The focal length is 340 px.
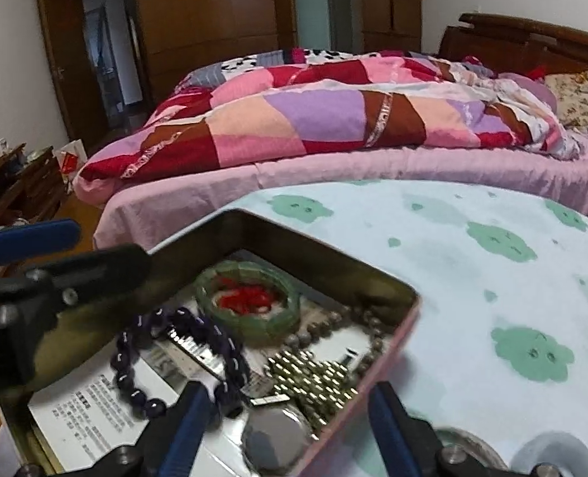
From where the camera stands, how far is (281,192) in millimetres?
347

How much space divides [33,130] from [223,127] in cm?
238.7

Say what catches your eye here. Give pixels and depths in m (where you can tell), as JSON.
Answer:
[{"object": "cloud-print tablecloth", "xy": [518, 284], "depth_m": 0.223}, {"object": "purple bead bracelet", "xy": [177, 362]}, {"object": "metal tin", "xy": [295, 250], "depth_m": 0.221}, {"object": "pale bangle", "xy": [584, 463]}, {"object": "silver watch", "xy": [278, 440], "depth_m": 0.135}, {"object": "green jade bangle", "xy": [247, 298]}]

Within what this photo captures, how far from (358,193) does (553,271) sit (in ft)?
0.652

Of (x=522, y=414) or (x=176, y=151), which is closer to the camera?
(x=522, y=414)

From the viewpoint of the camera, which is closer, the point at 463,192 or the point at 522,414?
the point at 522,414

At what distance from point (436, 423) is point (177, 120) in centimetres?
97.4

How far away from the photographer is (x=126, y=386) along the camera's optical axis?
0.159 m

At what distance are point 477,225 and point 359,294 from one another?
16.2cm

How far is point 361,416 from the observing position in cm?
15.5

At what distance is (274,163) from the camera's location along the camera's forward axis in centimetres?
79.3

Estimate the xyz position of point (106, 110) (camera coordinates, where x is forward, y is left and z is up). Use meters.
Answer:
(3.587, 2.251, 1.689)

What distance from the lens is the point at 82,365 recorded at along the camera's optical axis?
0.563ft

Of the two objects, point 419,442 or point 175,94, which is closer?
point 419,442

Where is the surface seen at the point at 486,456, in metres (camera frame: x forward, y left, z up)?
(0.126, -0.099, -0.103)

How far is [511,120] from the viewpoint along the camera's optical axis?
95.6 centimetres

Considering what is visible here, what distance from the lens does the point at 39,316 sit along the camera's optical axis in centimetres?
7.3

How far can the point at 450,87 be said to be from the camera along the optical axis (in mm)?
1071
